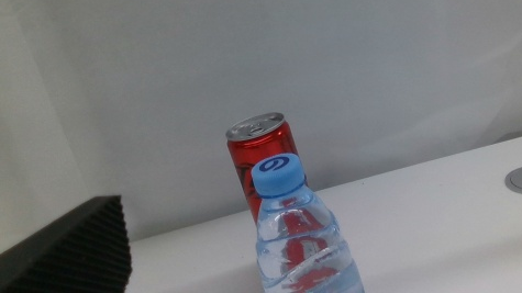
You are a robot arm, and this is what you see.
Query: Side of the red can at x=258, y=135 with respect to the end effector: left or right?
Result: left
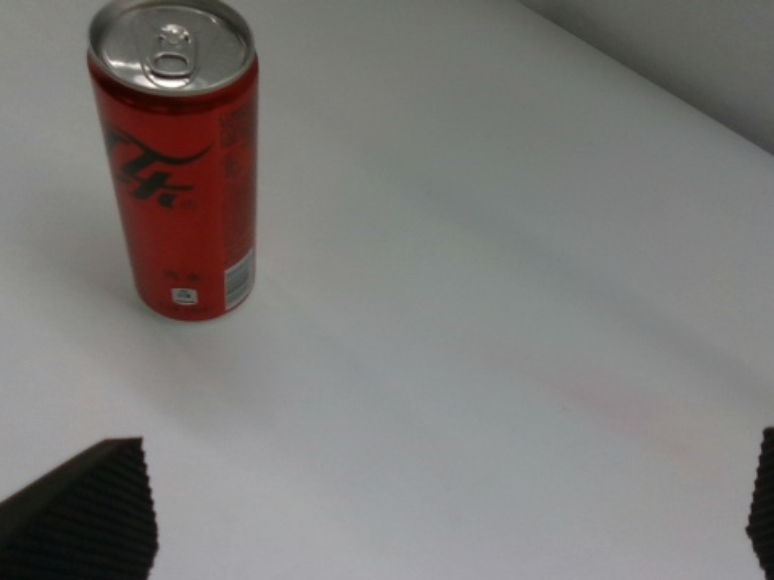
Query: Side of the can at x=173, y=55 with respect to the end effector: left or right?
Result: left
